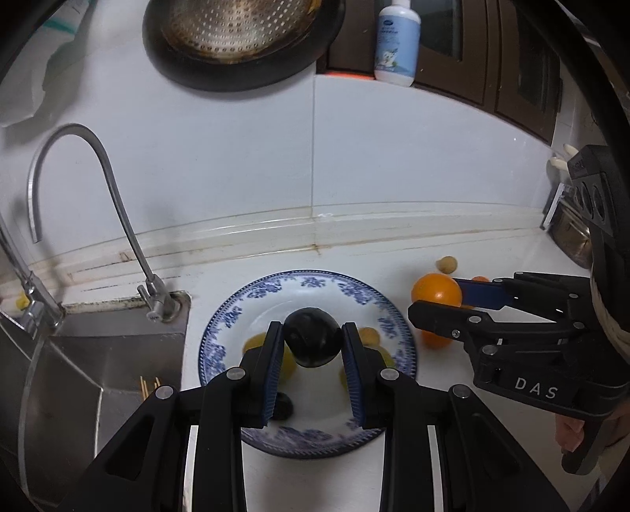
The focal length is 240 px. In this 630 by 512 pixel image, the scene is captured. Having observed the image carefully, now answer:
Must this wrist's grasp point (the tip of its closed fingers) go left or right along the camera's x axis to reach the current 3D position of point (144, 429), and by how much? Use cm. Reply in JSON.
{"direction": "left", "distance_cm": 5.0}

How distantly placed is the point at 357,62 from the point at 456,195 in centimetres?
28.6

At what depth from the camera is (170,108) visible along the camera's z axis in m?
0.20

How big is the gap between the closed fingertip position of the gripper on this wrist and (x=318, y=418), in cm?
10.5

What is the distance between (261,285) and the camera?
0.29 meters

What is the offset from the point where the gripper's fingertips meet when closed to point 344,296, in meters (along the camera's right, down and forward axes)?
(0.038, 0.000, 0.151)

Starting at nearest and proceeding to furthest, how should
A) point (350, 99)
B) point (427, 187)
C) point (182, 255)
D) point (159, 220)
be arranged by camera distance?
point (350, 99), point (159, 220), point (182, 255), point (427, 187)

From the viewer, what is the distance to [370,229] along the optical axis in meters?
0.36

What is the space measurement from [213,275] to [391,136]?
0.31m

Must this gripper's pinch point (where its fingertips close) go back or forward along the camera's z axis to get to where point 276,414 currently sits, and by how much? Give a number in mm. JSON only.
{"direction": "forward", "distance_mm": 37}

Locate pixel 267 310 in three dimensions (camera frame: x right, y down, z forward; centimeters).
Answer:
(-5.1, 5.0, 26.7)

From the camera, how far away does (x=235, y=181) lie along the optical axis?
0.29 meters

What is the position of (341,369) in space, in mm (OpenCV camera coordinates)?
(27, 98, 216)

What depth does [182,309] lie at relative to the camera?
0.28 meters

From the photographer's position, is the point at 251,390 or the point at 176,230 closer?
the point at 251,390

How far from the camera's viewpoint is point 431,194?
1.195 feet

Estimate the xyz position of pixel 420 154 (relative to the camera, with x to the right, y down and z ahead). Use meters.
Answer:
(0.163, -0.169, 0.311)

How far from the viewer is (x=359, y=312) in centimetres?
26.5

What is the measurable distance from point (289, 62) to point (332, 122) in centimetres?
9.7

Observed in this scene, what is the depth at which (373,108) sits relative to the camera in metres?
0.26

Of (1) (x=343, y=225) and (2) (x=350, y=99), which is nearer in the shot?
(2) (x=350, y=99)

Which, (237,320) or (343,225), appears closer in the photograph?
(237,320)

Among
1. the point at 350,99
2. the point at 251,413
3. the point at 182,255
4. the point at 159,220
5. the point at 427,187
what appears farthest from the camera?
the point at 427,187

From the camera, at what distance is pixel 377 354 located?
0.09 metres

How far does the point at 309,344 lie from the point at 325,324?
1.2cm

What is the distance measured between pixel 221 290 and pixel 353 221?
211 millimetres

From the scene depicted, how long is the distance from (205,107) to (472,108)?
39.1 centimetres
